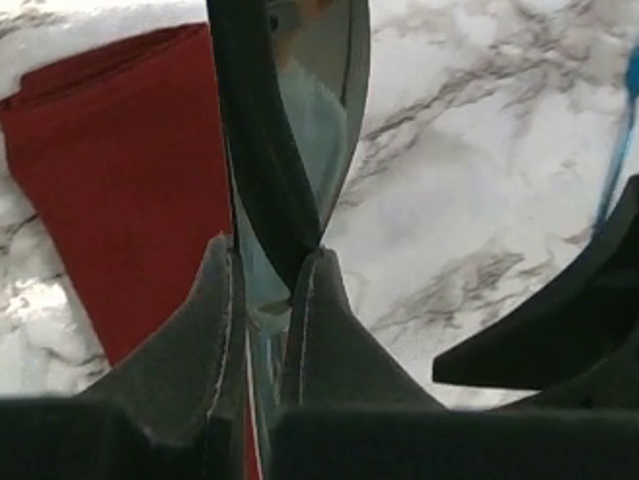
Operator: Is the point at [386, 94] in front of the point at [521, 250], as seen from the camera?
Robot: yes
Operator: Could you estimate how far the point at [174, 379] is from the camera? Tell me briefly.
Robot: Maybe 8.4 cm.
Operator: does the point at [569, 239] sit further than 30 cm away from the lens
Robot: yes
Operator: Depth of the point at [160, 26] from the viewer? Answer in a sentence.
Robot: I'd estimate 31.3 cm.
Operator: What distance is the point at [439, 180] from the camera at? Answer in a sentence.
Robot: It's roughly 42.1 cm from the lens.
